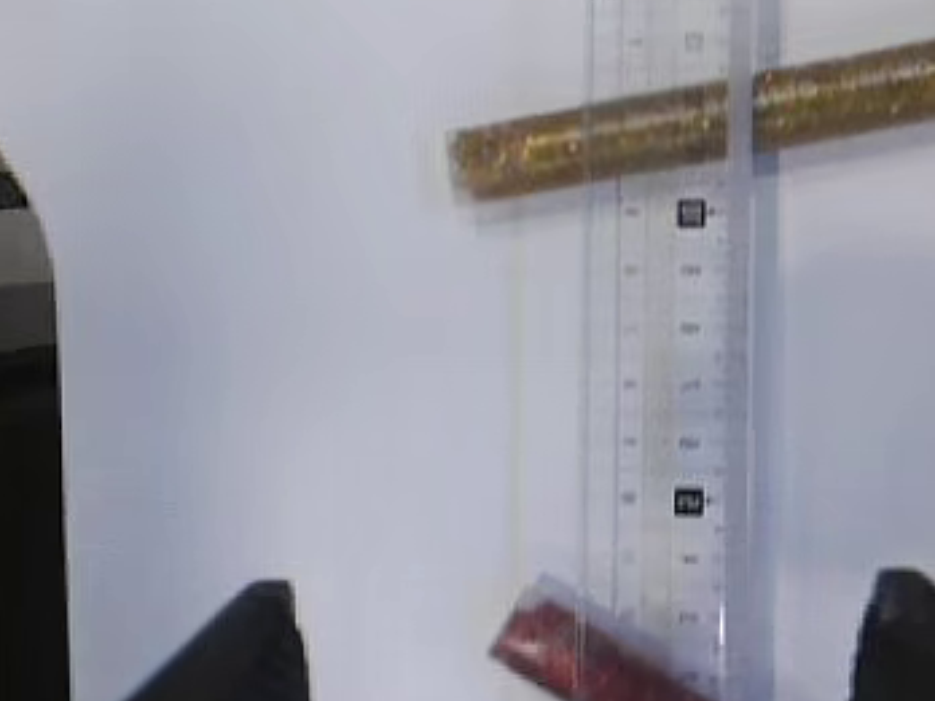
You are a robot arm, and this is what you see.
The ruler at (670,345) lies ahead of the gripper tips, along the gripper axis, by 12.2 cm.
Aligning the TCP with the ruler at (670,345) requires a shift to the right.
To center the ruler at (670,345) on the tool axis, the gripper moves 2.0 cm to the right and 3.0 cm down.
